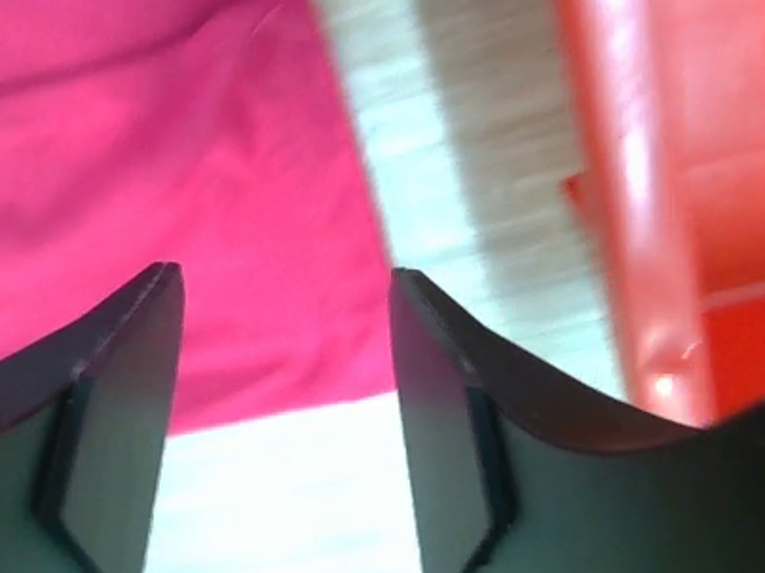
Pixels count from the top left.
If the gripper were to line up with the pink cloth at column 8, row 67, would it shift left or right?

left

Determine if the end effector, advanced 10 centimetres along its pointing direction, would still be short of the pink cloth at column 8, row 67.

No

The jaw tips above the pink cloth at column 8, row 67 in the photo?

No

